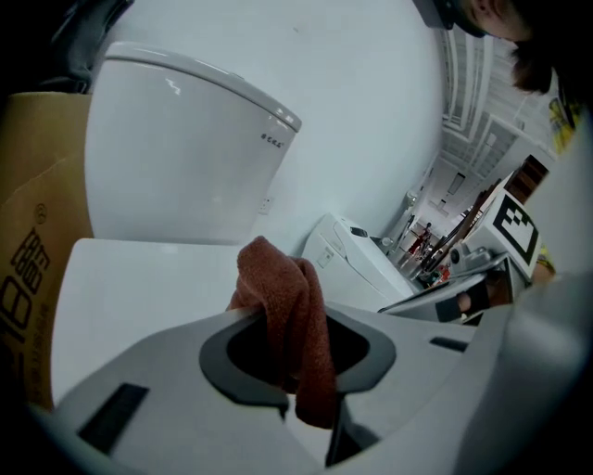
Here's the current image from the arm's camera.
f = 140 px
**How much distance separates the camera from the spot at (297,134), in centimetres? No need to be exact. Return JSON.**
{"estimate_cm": 44}

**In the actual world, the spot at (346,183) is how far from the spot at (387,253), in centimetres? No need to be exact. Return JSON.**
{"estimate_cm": 171}

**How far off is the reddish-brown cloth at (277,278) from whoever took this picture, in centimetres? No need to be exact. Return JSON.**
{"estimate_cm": 8}

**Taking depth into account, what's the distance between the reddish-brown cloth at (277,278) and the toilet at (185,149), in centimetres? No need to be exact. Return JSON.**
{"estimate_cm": 23}

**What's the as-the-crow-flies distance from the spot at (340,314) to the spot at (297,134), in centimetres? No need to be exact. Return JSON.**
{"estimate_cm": 55}

